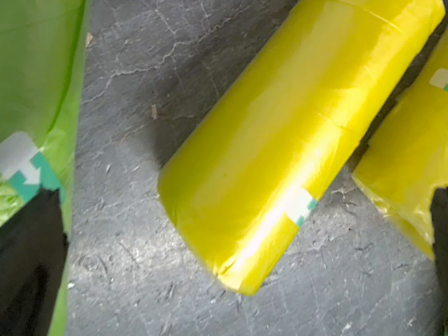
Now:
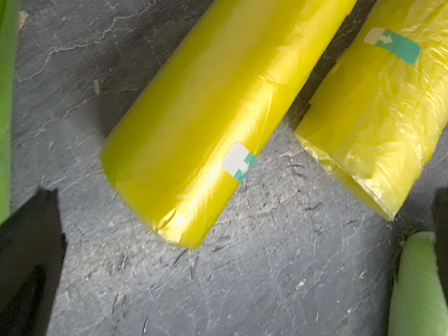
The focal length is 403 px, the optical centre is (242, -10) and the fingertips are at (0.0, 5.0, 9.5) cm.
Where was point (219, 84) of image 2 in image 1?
[282, 123]
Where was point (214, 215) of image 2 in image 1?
[273, 262]
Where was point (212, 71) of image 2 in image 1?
[276, 110]
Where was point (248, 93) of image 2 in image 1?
[313, 136]
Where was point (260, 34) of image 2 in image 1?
[326, 73]
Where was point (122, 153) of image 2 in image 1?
[181, 188]
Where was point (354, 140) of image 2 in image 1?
[422, 194]
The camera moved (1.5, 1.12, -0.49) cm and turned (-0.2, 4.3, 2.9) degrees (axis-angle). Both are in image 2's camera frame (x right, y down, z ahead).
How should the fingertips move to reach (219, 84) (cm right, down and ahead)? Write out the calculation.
Match in image 1: (282, 123)
Lens distortion: small
With the camera's turn undone = (282, 123) rotated by (0.2, -4.3, -2.9) degrees = (258, 119)
Disparity in x = 258 − 219 = 39 px
Pixels from centre = 258 − 242 = 16 px
Depth = (focal length × move right − pixels from centre × move ahead) / disparity = (403 × 1.5 − 16 × (-0.49)) / 39 = (604.5 − (-7.84)) / 39 = 612.34 / 39 = 15.7 cm
Right of the camera ≈ -0.9 cm
Down from the camera ≈ 3.4 cm
From the fingertips = (right, down, depth) − fingertips = (-0.9, 3.4, 15.7) − (0.0, 5.0, 9.5) = (-0.9, -1.6, 6.2) cm
Would the fingertips close on that exact spot? no
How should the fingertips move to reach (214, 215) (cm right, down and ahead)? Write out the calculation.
Match in image 1: (273, 262)
Lens distortion: small
With the camera's turn undone = (273, 262) rotated by (0.2, -4.3, -2.9) degrees = (256, 258)
Disparity in y = 258 − 215 = 43 px
Pixels from centre = 258 − (-10) = 268 px
Depth = (focal length × move down − pixels from centre × move ahead) / disparity = (403 × 1.12 − 268 × (-0.49)) / 43 = (451.36 − (-131.32)) / 43 = 582.68 / 43 = 13.6 cm
Right of the camera ≈ -0.9 cm
Down from the camera ≈ 7.2 cm
From the fingertips = (right, down, depth) − fingertips = (-0.9, 7.2, 13.6) − (0.0, 5.0, 9.5) = (-0.9, 2.2, 4.1) cm
Would the fingertips close on that exact spot? no
